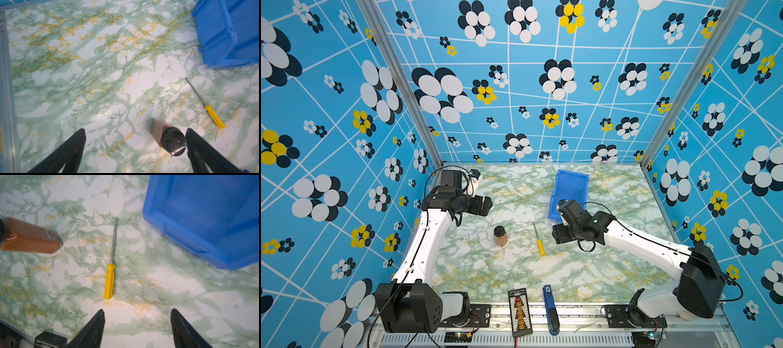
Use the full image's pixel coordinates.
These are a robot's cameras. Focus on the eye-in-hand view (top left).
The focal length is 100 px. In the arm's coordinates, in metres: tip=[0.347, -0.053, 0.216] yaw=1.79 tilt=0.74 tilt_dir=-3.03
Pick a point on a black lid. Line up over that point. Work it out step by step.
Black lid: at (169, 135)
Spot straight below the gripper: (124, 115)
Error right in the image ≈ 0.080 m
Error up in the image ≈ -0.027 m
Image right, in the arm's axes = (cos(yaw), sin(yaw)) = (cos(1.79), sin(1.79)) = (-0.217, 0.976)
Image up, in the arm's axes = (-sin(yaw), cos(yaw)) = (-0.976, -0.217)
Move = error right · image right + error up · image up = 0.080 · (-0.217, 0.976) + (-0.027) · (-0.976, -0.217) = (0.009, 0.084) m
Target = tip + move = (0.347, -0.053) + (0.009, 0.084) = (0.356, 0.031) m
Length of the move = √(0.009² + 0.084²) = 0.084 m
Lined up to begin with (within 0.02 m)? 0.084 ≥ 0.02, so no
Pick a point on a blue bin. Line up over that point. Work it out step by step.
Blue bin: at (229, 26)
Spot straight below the gripper: (124, 115)
Error right in the image ≈ 0.253 m
Error up in the image ≈ 0.202 m
Image right, in the arm's axes = (cos(yaw), sin(yaw)) = (cos(1.79), sin(1.79)) = (-0.217, 0.976)
Image up, in the arm's axes = (-sin(yaw), cos(yaw)) = (-0.976, -0.217)
Move = error right · image right + error up · image up = 0.253 · (-0.217, 0.976) + 0.202 · (-0.976, -0.217) = (-0.252, 0.203) m
Target = tip + move = (0.347, -0.053) + (-0.252, 0.203) = (0.095, 0.150) m
Length of the move = √((-0.252)² + 0.203²) = 0.324 m
Lined up to begin with (within 0.02 m)? 0.324 ≥ 0.02, so no
